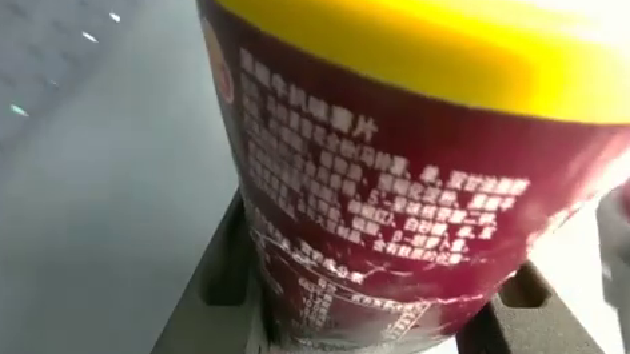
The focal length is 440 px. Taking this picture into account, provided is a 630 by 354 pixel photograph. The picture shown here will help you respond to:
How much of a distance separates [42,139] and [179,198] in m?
0.092

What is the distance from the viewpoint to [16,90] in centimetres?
25.3

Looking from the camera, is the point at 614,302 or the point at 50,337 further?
the point at 614,302

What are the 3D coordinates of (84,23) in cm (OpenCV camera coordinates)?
(-15.5, -10.3, 30.1)

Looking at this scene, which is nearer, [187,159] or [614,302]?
[187,159]

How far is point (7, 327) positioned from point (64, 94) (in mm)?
150

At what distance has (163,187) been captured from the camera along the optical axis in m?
0.251

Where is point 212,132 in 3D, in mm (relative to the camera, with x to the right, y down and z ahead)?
(-65, -27, 281)

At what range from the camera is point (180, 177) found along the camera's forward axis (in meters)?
0.257

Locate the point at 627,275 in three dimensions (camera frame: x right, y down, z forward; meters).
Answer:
(0.324, 0.102, 0.443)

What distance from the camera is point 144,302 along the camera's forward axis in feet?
0.697

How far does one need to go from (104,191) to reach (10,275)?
6.0 centimetres

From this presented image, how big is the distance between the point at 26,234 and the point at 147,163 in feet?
0.233

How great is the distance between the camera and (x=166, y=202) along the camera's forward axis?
0.245 metres

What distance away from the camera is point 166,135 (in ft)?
0.903

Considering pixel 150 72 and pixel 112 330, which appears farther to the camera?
pixel 150 72

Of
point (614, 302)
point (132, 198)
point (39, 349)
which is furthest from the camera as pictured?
point (614, 302)

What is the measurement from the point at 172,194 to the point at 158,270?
0.152 feet

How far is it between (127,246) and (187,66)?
0.478ft

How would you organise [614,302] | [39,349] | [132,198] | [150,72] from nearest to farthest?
[39,349]
[132,198]
[150,72]
[614,302]

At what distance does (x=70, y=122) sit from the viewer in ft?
0.890

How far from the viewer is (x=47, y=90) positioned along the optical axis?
0.908ft

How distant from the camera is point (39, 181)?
0.243m
